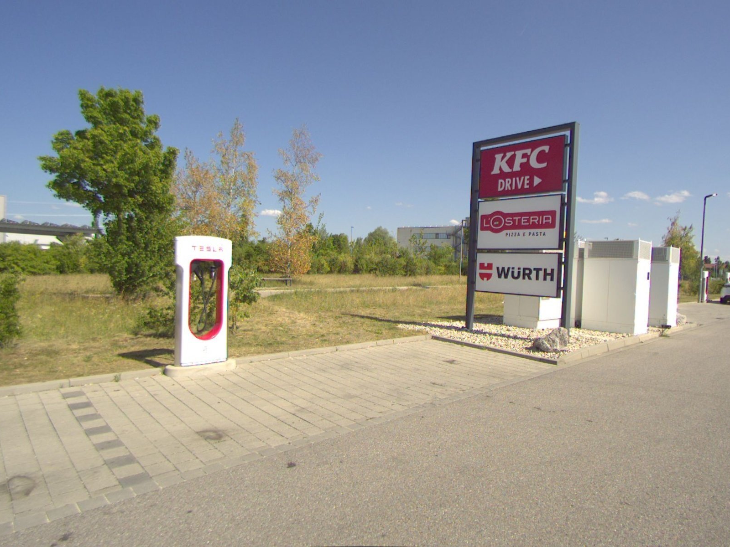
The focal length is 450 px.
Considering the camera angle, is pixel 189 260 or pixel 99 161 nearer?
pixel 189 260

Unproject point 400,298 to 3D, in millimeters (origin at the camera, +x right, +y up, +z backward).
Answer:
(1324, -906, -16778)

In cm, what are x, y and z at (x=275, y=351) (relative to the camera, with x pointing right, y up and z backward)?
(-146, -123, -732)

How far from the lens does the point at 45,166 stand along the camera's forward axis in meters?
10.7

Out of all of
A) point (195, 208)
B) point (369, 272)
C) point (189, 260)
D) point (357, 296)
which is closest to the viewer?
point (189, 260)

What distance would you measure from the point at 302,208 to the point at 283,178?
7.78 ft

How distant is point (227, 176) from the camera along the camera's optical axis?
27.4m

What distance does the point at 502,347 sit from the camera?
8.64 m

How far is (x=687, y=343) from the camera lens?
10.2 meters

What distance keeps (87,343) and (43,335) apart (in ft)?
2.50

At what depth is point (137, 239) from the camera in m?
11.0

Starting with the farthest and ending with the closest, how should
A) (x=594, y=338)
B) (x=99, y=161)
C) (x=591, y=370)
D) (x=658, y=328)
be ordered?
(x=658, y=328) > (x=99, y=161) > (x=594, y=338) > (x=591, y=370)

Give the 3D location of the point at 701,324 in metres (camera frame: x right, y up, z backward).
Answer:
(10.58, -1.56, -14.08)

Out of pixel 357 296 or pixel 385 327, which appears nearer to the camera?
pixel 385 327

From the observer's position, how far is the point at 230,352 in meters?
7.36

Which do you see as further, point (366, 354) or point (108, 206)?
point (108, 206)

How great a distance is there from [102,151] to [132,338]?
496cm

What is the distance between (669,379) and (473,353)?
3.00 m

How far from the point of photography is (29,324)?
335 inches

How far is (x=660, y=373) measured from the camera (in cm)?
704

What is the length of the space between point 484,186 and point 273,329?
5.70 m

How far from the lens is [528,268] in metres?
9.56

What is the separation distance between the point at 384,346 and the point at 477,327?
309 centimetres
